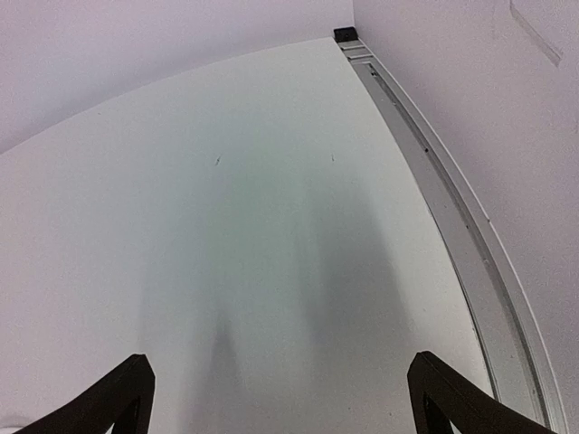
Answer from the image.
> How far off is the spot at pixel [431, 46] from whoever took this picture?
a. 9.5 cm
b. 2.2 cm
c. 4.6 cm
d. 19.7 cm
d. 19.7 cm
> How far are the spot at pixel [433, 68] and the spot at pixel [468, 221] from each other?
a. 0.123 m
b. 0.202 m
a. 0.123 m
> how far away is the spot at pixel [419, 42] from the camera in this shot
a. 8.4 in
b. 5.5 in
a. 8.4 in
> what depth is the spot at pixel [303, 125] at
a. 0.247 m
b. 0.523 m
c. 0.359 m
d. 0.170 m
a. 0.247 m
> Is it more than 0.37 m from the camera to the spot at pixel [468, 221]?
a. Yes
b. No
b. No
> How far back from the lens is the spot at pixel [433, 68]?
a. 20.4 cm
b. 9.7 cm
a. 20.4 cm
